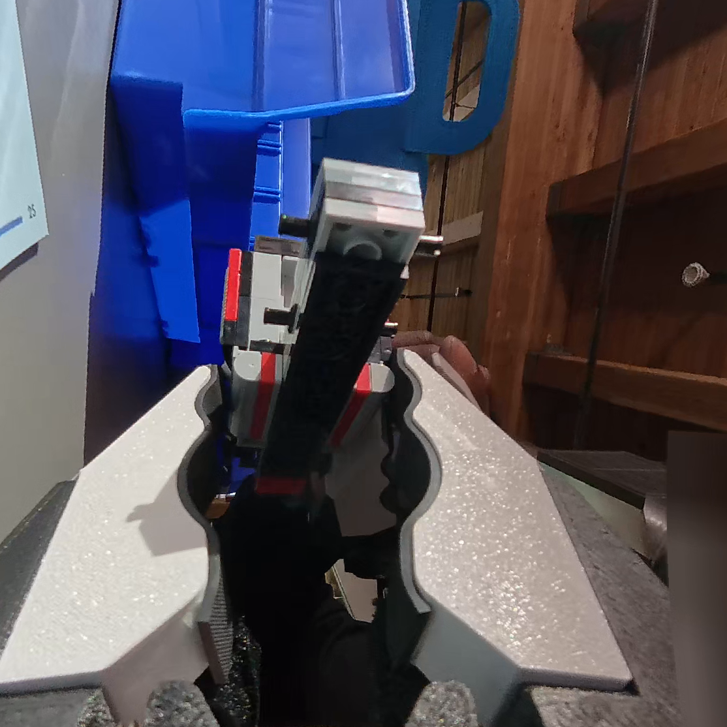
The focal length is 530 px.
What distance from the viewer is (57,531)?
74mm

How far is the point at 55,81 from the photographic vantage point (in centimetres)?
12.5

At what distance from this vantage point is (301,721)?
300mm

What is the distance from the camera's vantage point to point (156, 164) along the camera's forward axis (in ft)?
0.693

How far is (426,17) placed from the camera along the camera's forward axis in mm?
590

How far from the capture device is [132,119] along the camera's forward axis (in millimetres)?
193

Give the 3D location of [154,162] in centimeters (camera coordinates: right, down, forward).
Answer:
(-8.5, -7.8, 21.0)

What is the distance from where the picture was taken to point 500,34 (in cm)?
59.6

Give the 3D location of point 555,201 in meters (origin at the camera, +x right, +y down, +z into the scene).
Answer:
(1.320, -1.117, 4.112)

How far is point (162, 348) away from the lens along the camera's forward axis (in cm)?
33.9

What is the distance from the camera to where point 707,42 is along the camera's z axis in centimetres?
336.5
